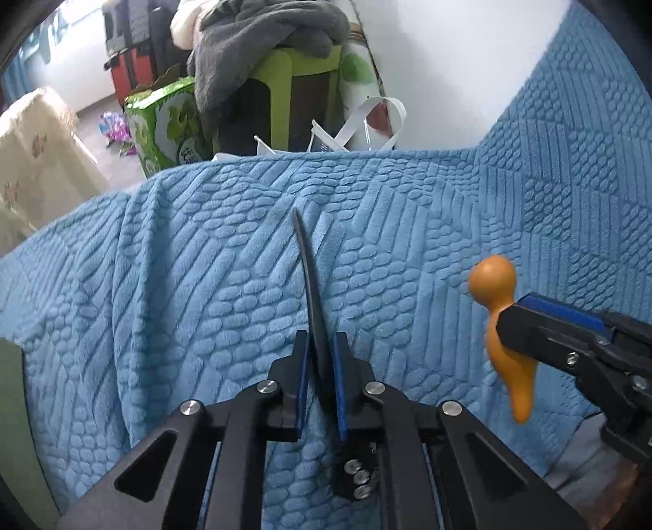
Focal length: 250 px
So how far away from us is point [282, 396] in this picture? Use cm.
About 7.7cm

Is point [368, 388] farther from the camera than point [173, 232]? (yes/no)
No

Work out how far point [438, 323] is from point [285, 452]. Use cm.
About 12.0cm

